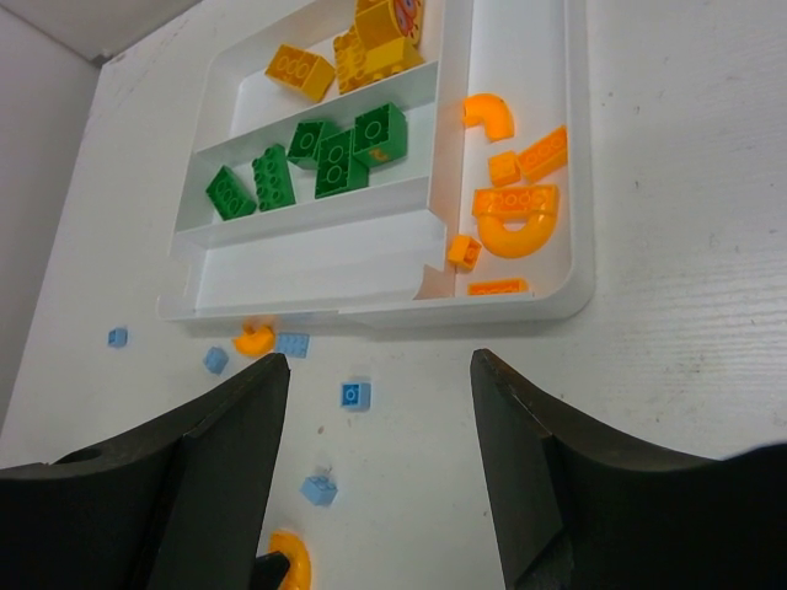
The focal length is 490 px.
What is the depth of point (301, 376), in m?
0.34
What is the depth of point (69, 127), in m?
0.76
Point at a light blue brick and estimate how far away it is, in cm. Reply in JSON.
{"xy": [293, 344], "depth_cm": 35.2}
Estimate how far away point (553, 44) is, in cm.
29.2
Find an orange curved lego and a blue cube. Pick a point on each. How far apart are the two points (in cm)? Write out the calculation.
Orange curved lego: pixel (485, 110), depth ≈ 29.9 cm
Blue cube: pixel (317, 488), depth ≈ 29.6 cm
Difference in the image plane ≈ 25.4 cm
Depth difference = 29.9 − 29.6 = 0.3 cm
Distance = √(difference in the image plane² + depth difference²) = √(25.4² + 0.3²) = 25.4 cm
